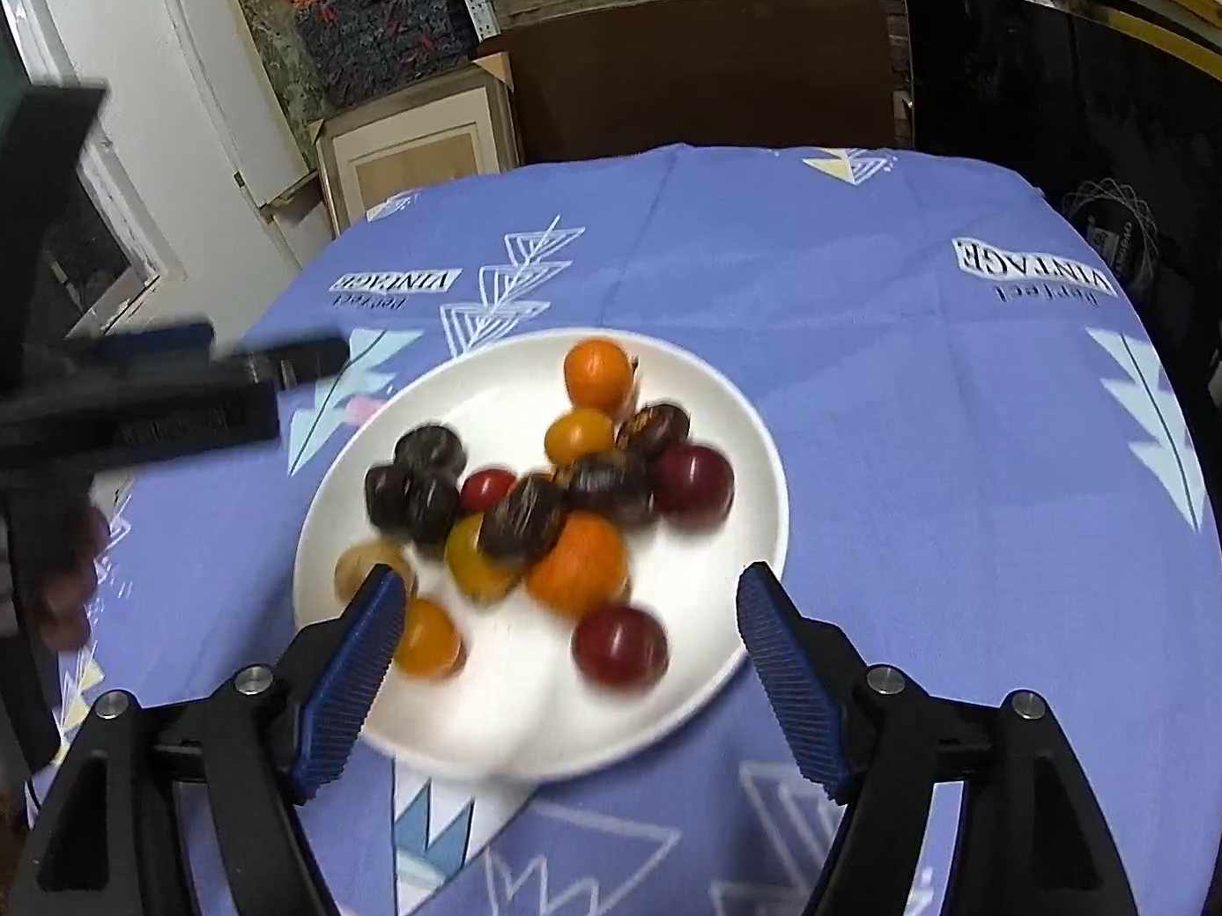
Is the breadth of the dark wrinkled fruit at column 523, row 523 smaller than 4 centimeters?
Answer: yes
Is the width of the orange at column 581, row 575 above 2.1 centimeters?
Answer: yes
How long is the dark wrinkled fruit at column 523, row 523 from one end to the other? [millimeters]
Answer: 42 millimeters.
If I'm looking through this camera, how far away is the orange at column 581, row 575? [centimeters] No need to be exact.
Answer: Depth: 22 centimeters.
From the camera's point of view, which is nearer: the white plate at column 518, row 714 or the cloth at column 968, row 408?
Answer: Looks like the white plate.
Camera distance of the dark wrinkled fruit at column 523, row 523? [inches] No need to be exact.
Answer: Maybe 9 inches.
